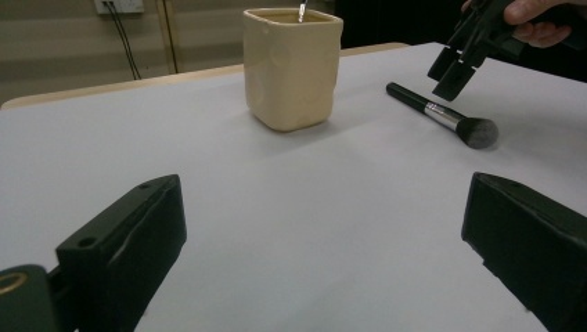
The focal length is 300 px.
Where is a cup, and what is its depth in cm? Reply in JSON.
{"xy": [294, 65], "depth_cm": 27.6}
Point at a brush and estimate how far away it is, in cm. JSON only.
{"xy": [443, 114], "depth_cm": 34.8}
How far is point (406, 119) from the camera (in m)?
0.365
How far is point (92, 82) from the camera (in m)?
1.246
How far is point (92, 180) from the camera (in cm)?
24.6
